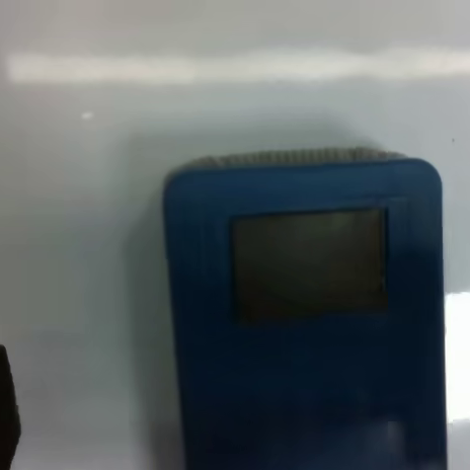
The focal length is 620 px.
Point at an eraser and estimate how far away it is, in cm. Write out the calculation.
Pixel: (304, 324)
Opposite edges: (172, 321), (443, 316)
Span in the image = √((443 − 172)² + (321 − 316)²) = 271 px
Physical span ≈ 5.4 cm
Depth = focal length × physical span ÷ span in the image = 620 × 5.4 ÷ 271 = 12.4 cm
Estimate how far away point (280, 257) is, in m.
0.120
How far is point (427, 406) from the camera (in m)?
0.126
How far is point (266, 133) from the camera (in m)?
0.149
